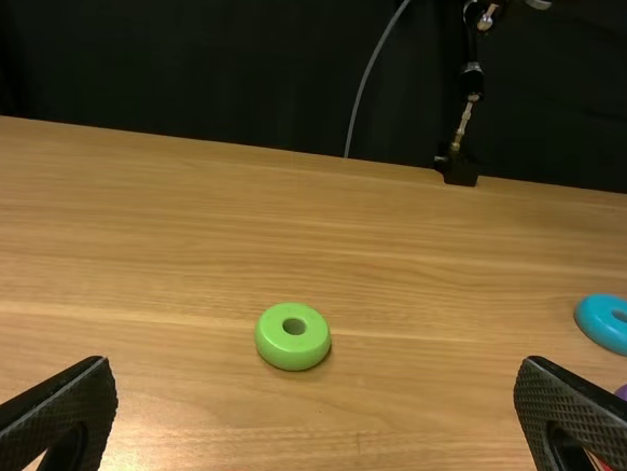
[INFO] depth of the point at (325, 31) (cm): 58.6
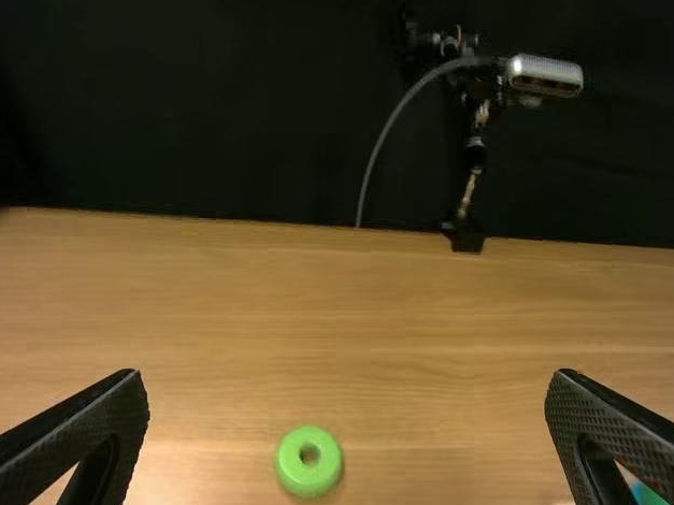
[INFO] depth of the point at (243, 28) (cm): 53.8
